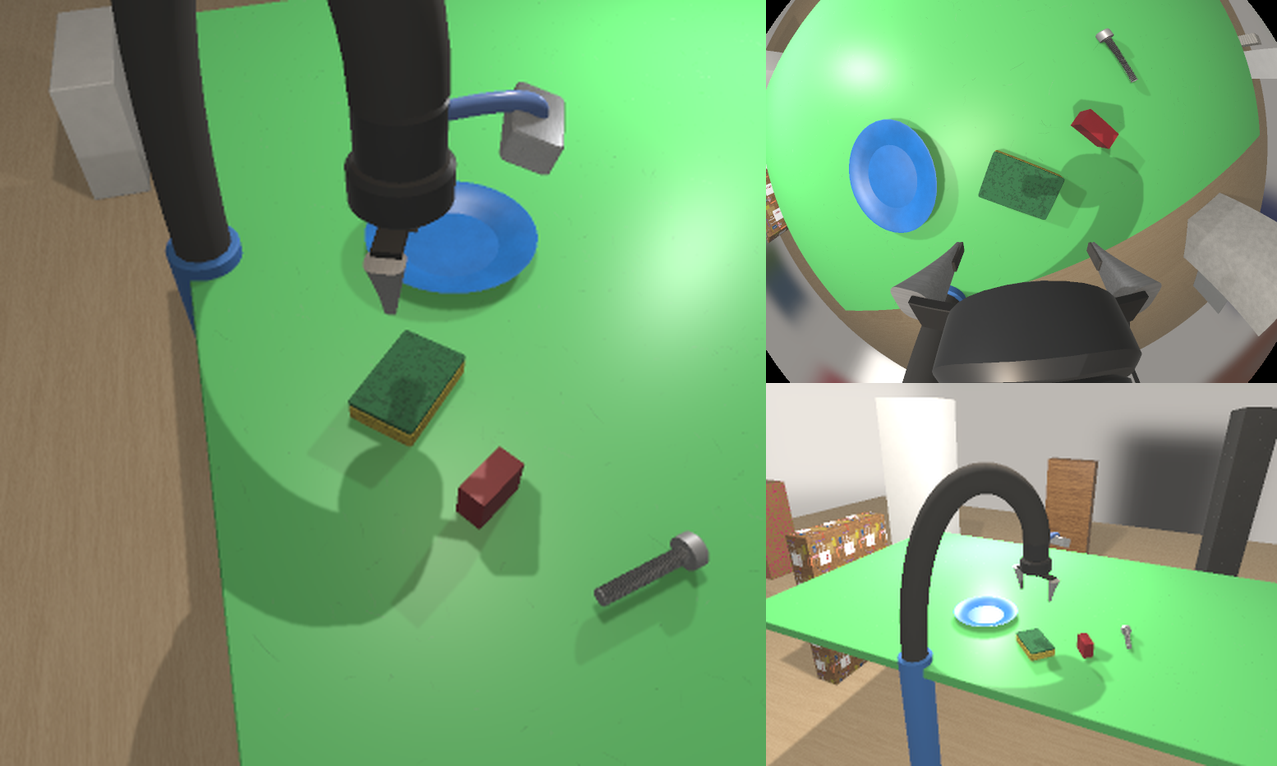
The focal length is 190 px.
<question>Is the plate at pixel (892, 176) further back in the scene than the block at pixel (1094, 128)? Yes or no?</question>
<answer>yes</answer>
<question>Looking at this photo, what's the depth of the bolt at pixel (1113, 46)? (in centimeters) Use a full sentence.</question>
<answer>The bolt at pixel (1113, 46) has a depth from the camera of 21.3 cm.</answer>
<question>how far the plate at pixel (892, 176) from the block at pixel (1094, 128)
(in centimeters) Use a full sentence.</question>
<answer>Between the plate at pixel (892, 176) and the block at pixel (1094, 128), the distance is 34.0 cm.</answer>
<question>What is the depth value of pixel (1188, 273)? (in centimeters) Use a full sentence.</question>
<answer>Pixel (1188, 273) sits 157.0 cm from the camera.</answer>
